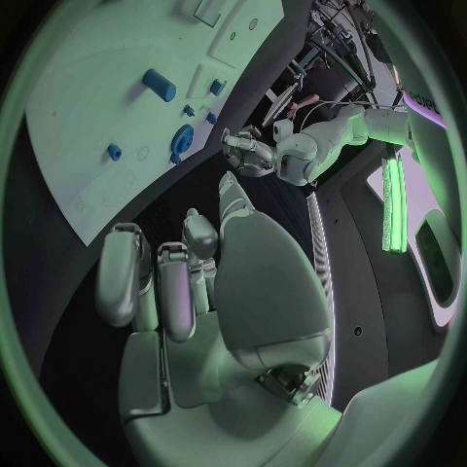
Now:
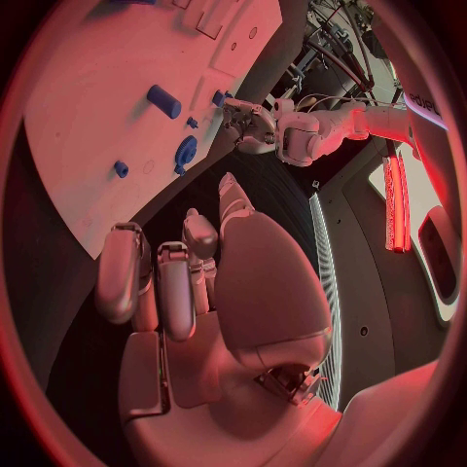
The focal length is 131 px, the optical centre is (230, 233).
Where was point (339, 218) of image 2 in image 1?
[336, 218]
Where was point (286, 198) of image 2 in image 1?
[284, 196]
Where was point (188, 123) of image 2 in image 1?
[184, 110]
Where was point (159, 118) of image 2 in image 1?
[154, 102]
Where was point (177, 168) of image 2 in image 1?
[173, 157]
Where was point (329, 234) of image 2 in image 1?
[326, 234]
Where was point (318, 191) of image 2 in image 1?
[316, 190]
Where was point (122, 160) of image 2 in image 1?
[115, 142]
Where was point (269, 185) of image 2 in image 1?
[268, 181]
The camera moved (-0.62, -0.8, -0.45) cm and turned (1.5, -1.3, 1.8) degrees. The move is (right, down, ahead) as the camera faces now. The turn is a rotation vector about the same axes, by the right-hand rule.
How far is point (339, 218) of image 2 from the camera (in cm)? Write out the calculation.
Match in image 1: (336, 218)
Lens distortion: too large to triangulate
Estimated depth ≈ 167.7 cm
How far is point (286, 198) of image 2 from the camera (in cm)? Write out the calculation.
Match in image 1: (284, 196)
Lens distortion: too large to triangulate
Estimated depth ≈ 194.2 cm
